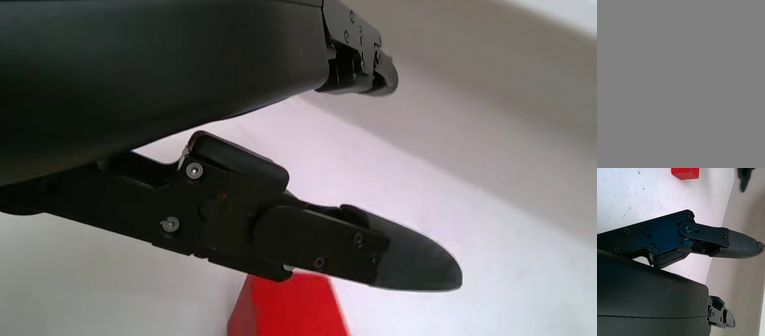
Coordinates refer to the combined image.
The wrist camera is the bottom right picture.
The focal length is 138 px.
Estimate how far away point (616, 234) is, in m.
0.073
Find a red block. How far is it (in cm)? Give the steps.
Position in the image: (686, 173)
Endpoints: (671, 173), (698, 173)
Size in the image = 698 − 671 = 27 px
Actual size ≈ 6.5 cm
Depth = focal length × actual size / size in the image = 138 × 6.5 / 27 = 33.2 cm
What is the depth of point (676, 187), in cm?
34.5
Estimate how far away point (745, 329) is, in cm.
66.4
